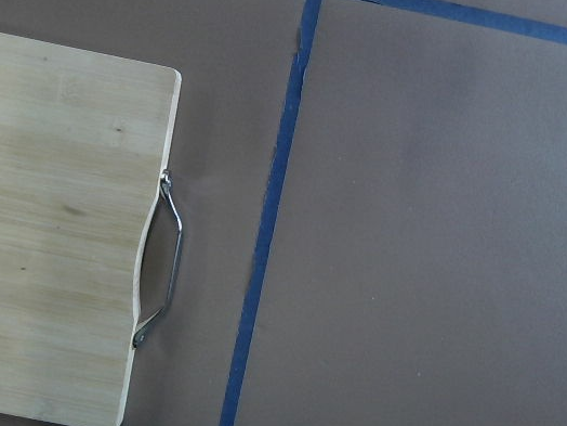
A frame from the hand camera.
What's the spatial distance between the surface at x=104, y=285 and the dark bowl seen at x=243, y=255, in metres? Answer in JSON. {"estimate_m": null}
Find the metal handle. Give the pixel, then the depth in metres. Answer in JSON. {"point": [175, 261], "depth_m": 0.333}
